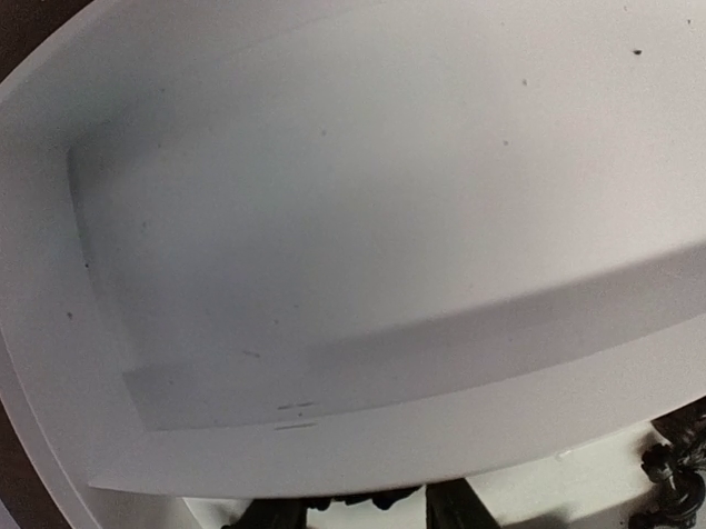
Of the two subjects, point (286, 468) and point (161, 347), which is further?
point (161, 347)

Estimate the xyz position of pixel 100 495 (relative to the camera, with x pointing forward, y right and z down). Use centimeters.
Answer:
(7.8, -7.5, 6.6)

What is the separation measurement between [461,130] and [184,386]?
0.335ft

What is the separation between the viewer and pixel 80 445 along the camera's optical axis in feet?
0.26

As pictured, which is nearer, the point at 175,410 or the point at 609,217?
the point at 609,217

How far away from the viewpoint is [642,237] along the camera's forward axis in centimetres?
7.5

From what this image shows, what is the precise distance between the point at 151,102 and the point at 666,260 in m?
0.14

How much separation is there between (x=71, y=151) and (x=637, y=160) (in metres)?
0.16

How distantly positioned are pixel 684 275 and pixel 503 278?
0.06m

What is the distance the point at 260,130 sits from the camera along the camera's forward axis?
8.5 cm

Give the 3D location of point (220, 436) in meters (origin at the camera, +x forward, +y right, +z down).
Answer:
(0.095, -0.038, 0.049)

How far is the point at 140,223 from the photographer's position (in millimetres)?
94

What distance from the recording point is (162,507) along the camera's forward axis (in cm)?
9.8

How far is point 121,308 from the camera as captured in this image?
0.10 metres

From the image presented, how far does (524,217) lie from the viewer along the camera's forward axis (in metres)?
0.08

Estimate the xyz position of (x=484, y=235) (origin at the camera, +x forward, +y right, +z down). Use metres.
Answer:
(0.081, 0.030, -0.007)

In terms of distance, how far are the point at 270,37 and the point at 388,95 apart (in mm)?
34

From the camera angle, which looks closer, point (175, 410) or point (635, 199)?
point (635, 199)

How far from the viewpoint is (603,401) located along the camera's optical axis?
62 mm

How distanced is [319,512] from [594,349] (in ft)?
0.31

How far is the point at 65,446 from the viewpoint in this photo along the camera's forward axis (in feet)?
0.24
